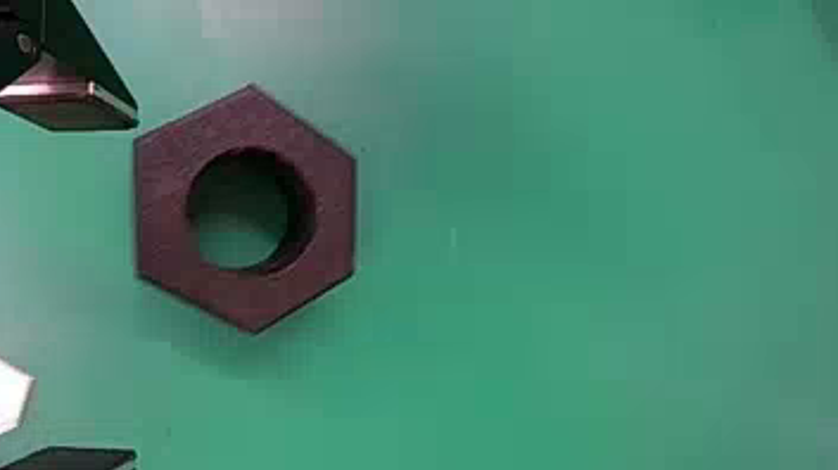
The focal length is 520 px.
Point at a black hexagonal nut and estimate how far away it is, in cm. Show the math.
Location: (243, 124)
Edge pixels: (245, 89), (245, 328)
Size in the image = 328 - 89 = 239 px
Actual size ≈ 9.3 cm
Depth = focal length × actual size / size in the image = 520 × 9.3 / 239 = 20.2 cm
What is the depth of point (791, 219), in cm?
40.0
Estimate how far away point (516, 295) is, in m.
0.311
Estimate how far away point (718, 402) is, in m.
0.393
